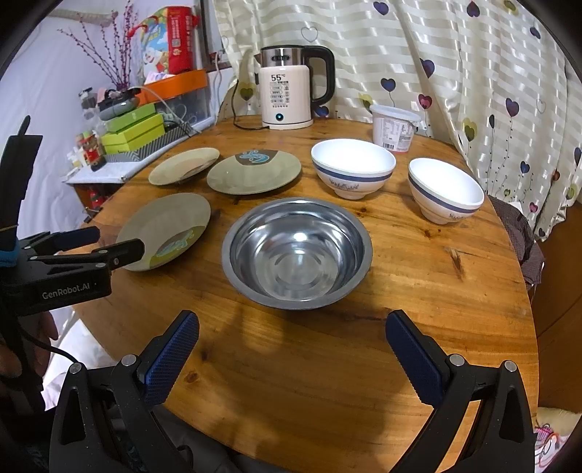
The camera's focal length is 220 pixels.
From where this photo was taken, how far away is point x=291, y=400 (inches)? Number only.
5.3
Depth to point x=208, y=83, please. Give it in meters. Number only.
0.658
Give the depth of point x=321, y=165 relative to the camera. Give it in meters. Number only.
0.250
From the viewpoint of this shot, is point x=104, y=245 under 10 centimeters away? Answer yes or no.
No
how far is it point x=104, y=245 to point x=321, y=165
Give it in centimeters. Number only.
34.5
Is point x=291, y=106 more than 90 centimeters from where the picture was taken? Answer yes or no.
No
